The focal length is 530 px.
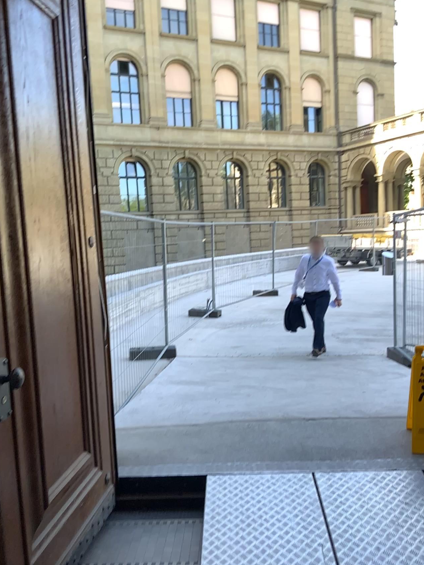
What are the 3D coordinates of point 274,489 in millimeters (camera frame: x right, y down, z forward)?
(337, 1119, 2855)

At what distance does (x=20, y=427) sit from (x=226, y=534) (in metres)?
1.18

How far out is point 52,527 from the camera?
219 centimetres

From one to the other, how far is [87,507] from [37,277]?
1204mm

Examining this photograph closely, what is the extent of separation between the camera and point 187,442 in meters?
3.57

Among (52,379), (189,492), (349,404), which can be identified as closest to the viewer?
(52,379)

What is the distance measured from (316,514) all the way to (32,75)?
94.3 inches

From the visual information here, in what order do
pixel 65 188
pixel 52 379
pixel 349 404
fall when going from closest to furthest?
pixel 52 379, pixel 65 188, pixel 349 404

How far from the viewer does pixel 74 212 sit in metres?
2.58

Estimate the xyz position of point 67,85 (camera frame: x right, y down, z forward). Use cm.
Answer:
(-67, -91, 246)

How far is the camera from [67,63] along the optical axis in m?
2.48

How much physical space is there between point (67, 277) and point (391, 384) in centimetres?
334

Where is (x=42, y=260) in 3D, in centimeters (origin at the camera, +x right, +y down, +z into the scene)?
(-70, -9, 220)

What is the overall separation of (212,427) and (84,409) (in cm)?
140

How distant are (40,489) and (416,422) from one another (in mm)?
2140

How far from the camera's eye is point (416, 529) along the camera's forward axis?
2.47 meters

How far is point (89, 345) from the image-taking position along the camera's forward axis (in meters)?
2.74

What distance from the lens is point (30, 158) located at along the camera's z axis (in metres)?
2.12

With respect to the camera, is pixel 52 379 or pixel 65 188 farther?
pixel 65 188

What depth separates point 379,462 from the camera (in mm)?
3079

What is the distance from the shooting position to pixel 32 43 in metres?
2.19

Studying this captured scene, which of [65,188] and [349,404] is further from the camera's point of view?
[349,404]
